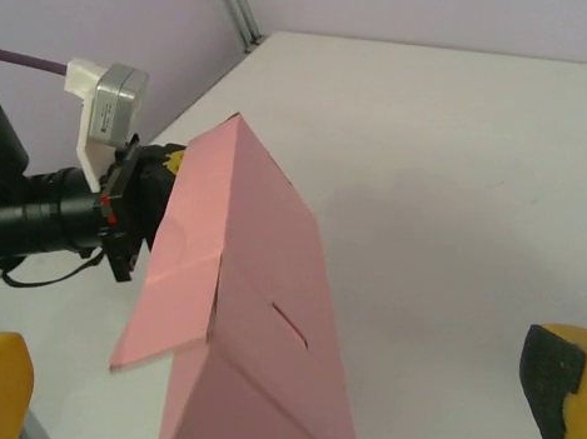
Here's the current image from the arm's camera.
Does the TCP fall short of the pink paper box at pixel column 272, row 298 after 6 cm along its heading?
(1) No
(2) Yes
(2) Yes
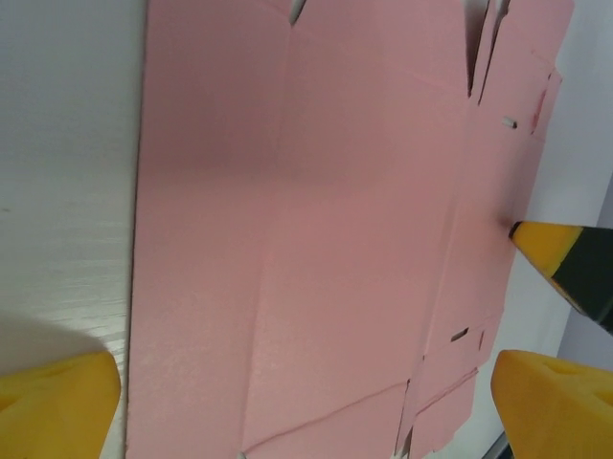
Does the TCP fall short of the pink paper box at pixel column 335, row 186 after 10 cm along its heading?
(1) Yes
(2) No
(2) No
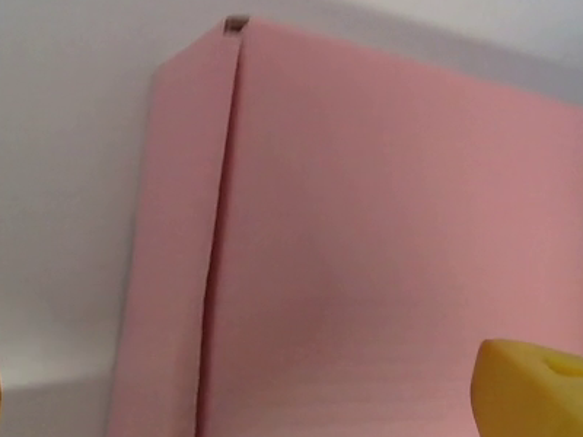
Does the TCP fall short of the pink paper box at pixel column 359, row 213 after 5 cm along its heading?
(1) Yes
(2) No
(2) No
